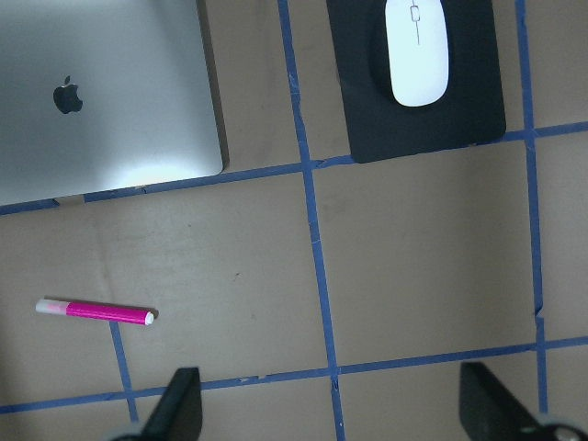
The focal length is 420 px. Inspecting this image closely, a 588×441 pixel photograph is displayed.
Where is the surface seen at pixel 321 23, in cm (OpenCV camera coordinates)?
(2.2, -20.0, 43.7)

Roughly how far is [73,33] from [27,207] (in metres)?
0.195

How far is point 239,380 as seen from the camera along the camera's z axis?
50.0 centimetres

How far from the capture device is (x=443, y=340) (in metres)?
0.487

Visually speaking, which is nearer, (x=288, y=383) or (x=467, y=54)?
(x=467, y=54)

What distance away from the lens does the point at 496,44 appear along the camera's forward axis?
43.6cm

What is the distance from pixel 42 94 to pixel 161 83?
127 mm

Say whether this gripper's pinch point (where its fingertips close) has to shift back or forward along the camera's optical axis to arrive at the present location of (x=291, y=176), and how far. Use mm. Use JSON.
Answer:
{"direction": "forward", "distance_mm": 302}

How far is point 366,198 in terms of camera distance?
1.521ft

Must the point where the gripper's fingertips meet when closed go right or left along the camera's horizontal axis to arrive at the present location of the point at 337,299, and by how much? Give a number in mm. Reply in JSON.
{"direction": "right", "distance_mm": 32}

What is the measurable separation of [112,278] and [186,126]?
0.635ft

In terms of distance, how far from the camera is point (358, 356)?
49.2 cm

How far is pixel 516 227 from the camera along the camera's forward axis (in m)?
0.465

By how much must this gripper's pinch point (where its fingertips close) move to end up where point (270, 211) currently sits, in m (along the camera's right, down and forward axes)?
(-0.043, -0.066, 0.308)

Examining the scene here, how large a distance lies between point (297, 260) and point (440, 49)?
0.263 metres

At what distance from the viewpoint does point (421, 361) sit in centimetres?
49.2

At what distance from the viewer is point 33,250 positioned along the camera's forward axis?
0.479 metres

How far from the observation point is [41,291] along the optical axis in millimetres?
487

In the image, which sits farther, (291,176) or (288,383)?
(288,383)

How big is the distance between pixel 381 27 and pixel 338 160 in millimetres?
142

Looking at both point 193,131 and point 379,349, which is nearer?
point 193,131

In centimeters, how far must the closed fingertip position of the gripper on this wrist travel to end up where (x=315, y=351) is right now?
34.6

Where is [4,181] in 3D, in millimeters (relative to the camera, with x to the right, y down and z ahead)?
(-322, -39, 460)

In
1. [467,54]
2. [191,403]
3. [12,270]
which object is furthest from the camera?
[12,270]

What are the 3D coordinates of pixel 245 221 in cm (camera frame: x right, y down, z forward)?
(-6.0, 0.5, 47.0)

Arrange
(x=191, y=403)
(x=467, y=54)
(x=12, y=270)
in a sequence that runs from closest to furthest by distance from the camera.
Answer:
1. (x=191, y=403)
2. (x=467, y=54)
3. (x=12, y=270)

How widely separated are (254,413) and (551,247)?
1.282 ft
